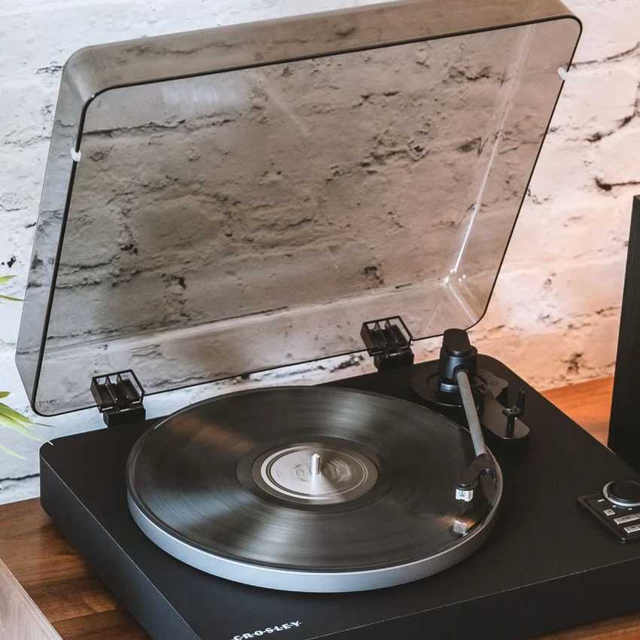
| length estimate for the silver platter at (302, 498) | 0.3m. |
| depth reading for the turntable base at (394, 620) | 1.4m. |
